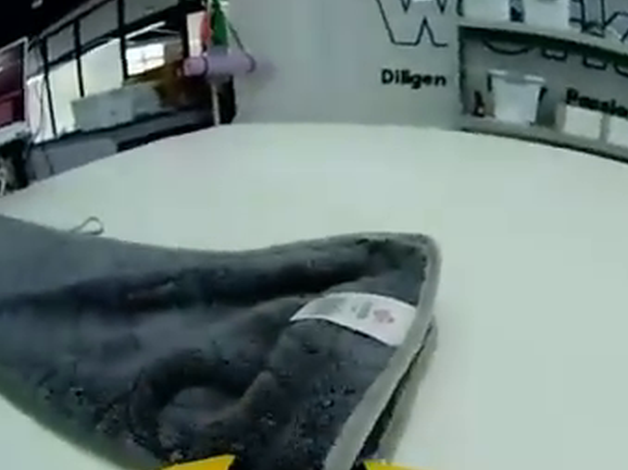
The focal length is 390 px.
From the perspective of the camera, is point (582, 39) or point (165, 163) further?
point (582, 39)

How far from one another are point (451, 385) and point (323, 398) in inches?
2.85

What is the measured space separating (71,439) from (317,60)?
2877 millimetres

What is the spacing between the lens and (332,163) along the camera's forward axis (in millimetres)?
585

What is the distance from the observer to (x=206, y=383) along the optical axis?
0.142 m

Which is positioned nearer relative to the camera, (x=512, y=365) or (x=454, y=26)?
(x=512, y=365)

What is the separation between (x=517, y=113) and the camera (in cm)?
191.9

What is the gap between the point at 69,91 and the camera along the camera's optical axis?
15.136ft

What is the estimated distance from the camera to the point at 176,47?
3.789m

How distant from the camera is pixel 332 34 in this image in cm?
256.2

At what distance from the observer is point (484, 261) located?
273 millimetres

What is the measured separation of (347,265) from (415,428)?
95 millimetres

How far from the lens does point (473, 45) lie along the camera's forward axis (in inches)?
87.55

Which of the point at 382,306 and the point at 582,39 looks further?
the point at 582,39

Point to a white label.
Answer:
[356,317]

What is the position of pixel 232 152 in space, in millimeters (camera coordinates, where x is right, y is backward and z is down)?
(-154, -734, -161)

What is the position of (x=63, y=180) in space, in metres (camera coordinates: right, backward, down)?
(-0.507, -0.685, -0.128)

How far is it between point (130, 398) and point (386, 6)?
286.3cm
